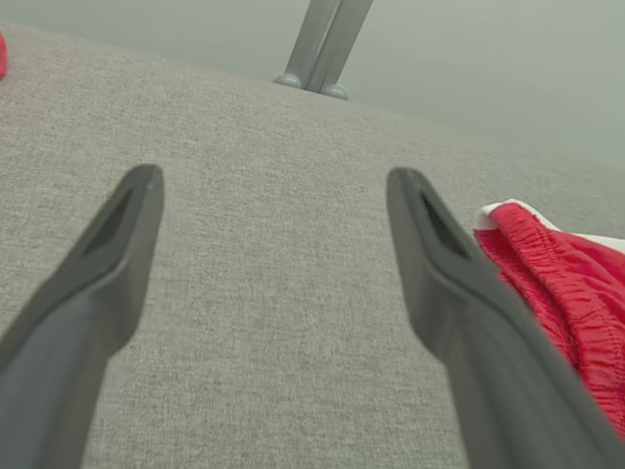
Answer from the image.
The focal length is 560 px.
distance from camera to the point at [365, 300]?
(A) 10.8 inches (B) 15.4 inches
A
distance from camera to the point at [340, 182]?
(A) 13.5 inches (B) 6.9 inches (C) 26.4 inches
A
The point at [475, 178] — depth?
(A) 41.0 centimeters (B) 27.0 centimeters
A
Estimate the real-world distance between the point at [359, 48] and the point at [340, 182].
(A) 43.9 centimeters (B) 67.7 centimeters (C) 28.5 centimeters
A
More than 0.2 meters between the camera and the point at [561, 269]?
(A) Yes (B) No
A
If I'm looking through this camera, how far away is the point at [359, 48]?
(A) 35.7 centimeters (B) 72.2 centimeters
B
